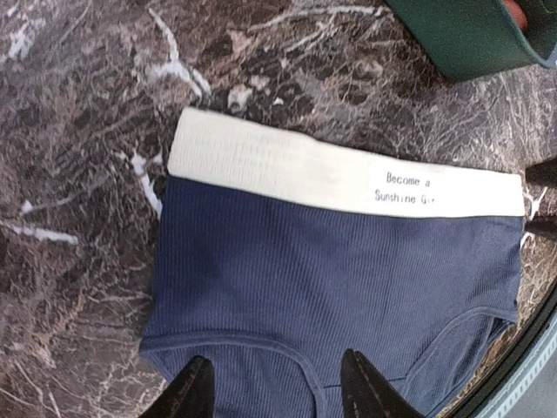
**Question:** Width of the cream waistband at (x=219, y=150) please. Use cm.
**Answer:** 3.4 cm

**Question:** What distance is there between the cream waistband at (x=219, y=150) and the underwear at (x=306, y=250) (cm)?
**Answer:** 7.1 cm

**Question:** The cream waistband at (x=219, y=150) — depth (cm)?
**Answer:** 14.6 cm

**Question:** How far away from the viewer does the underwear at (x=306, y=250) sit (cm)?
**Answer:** 16.2 cm

